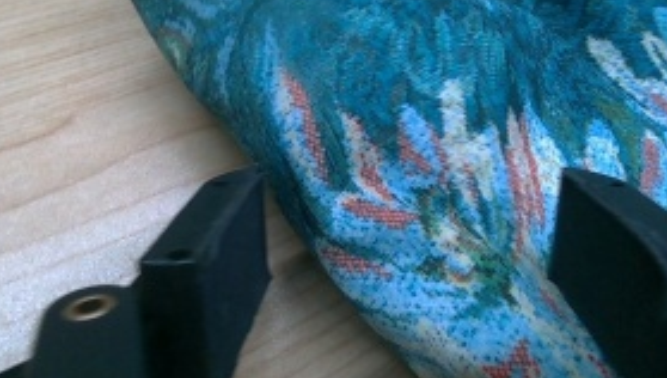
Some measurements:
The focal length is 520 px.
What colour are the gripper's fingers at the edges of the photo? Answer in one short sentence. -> The gripper's fingers are black.
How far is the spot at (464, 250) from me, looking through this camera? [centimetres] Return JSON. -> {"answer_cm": 9.6}
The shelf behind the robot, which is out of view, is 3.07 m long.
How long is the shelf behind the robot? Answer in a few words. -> 3.07 m long
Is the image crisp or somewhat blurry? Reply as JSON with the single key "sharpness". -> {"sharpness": "somewhat blurry"}
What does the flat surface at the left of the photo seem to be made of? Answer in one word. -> Wood
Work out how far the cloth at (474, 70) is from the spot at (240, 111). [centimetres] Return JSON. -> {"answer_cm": 5.1}
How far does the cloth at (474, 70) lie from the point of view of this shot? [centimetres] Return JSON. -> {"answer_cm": 11.1}
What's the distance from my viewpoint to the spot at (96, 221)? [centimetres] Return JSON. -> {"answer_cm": 11.6}
